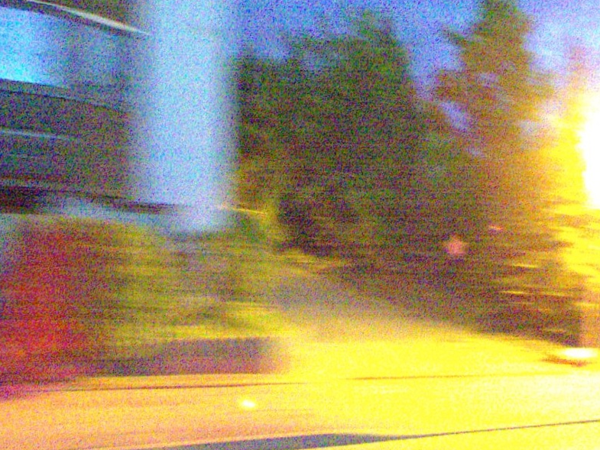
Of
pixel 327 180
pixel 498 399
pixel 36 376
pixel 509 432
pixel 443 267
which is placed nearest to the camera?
pixel 509 432

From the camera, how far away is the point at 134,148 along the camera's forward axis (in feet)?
40.0

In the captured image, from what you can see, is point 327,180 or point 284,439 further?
point 327,180

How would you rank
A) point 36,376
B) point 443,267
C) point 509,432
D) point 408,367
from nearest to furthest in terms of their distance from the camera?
point 509,432
point 36,376
point 408,367
point 443,267

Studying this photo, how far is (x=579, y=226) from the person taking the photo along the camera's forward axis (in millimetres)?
14166

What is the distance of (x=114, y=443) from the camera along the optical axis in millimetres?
6933

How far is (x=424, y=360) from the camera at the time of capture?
12856mm

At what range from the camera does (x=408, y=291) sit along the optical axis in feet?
66.2

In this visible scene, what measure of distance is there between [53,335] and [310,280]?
588 inches

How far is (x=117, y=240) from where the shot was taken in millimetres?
9338

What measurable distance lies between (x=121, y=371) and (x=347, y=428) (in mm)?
3482

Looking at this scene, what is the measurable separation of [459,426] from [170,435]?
3.39 meters

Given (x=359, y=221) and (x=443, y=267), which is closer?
(x=443, y=267)

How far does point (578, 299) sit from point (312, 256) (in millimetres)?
12651

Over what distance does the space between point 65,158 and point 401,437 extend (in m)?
5.99

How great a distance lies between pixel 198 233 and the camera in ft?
38.1

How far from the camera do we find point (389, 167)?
72.4 ft

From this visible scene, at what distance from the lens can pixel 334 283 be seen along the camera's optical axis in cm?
2302

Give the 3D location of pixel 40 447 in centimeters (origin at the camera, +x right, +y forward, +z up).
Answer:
(-227, 673, -189)

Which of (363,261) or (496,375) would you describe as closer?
(496,375)

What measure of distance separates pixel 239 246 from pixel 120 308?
3126 millimetres

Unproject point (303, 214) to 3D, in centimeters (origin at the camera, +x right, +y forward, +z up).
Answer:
(19, 2591, 32)

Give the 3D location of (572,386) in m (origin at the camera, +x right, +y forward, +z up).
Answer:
(4.40, 11.58, -2.49)
